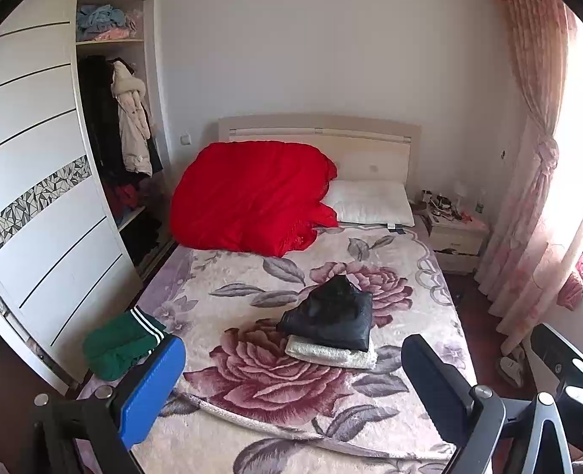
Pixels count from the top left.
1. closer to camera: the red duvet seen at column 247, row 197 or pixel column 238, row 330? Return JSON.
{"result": "pixel column 238, row 330"}
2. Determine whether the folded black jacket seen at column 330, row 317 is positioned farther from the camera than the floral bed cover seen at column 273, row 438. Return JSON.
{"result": true}
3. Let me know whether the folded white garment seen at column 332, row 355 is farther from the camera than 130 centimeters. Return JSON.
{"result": false}
